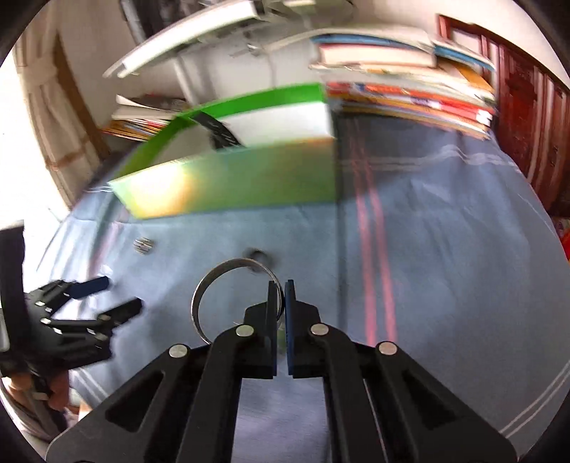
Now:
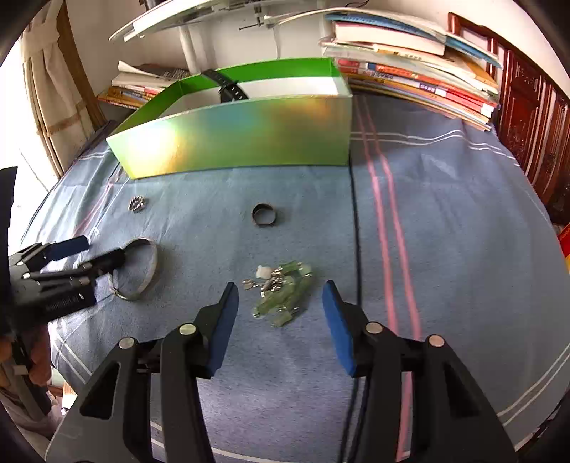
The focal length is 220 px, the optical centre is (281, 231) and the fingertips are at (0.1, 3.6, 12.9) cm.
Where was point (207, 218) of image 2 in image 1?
[205, 262]
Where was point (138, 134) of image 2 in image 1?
[139, 180]
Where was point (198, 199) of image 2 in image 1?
[197, 242]
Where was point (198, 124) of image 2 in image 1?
[193, 172]
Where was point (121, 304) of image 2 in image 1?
[135, 347]
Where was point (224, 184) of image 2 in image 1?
[220, 227]
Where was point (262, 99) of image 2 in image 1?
[250, 146]
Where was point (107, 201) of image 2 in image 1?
[116, 239]
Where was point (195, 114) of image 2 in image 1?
[189, 164]
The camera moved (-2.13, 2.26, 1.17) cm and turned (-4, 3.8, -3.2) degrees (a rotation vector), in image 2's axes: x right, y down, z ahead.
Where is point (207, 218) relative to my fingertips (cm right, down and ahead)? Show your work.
Match in image 1: (205, 262)
Lens distortion: too large to triangulate
Depth by eye ≈ 18.1 cm
Right of the camera ≈ -6.4 cm
Down from the camera ≈ -1.1 cm
Offset = (right, down, depth) - fingertips = (-6.4, -1.1, 18.1) - (0.1, 3.6, 12.9) = (-6.5, -4.7, 5.2) cm
If I closed now, would that point be between the fingertips? no
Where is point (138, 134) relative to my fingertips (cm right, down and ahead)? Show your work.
Match in image 1: (139, 180)
Lens distortion: too large to triangulate
Depth by eye ≈ 18.1 cm
Right of the camera ≈ -15.3 cm
Down from the camera ≈ -10.3 cm
Offset = (right, down, depth) - fingertips = (-15.3, -10.3, 18.1) - (0.1, 3.6, 12.9) = (-15.4, -13.9, 5.2) cm
If I closed now, would that point be between the fingertips? no
